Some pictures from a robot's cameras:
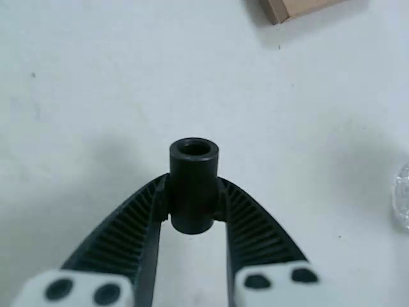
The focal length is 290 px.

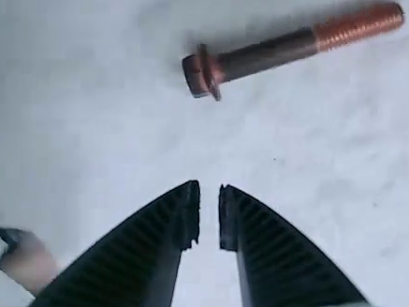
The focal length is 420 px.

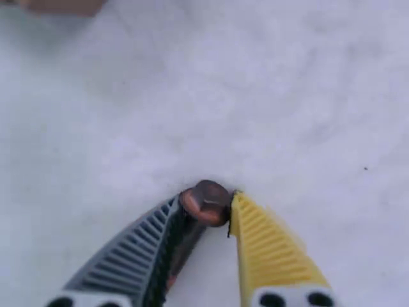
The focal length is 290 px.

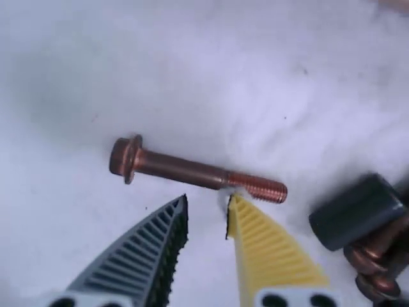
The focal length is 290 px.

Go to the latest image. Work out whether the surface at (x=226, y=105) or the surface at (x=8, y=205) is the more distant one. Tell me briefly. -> The surface at (x=8, y=205) sits farther back.
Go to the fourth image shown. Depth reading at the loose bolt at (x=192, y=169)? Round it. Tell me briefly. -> That's 0.13 meters.
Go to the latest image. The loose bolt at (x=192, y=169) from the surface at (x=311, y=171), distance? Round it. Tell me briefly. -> Looks like 0.06 meters.
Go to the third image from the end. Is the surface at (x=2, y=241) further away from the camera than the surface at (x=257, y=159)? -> yes
